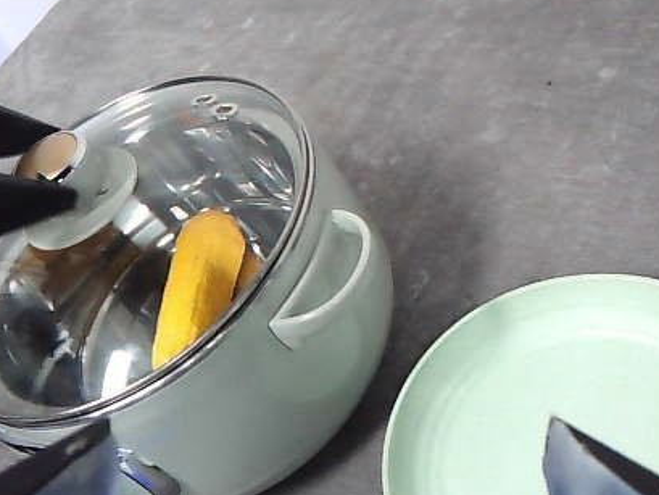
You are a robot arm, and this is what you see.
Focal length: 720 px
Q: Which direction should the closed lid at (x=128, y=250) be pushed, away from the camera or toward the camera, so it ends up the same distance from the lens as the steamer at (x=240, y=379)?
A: toward the camera
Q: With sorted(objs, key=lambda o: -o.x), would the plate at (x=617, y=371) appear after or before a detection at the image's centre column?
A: before
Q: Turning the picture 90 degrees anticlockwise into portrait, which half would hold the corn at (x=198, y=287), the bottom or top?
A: bottom
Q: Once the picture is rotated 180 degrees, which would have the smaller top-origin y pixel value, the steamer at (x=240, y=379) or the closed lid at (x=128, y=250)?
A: the steamer
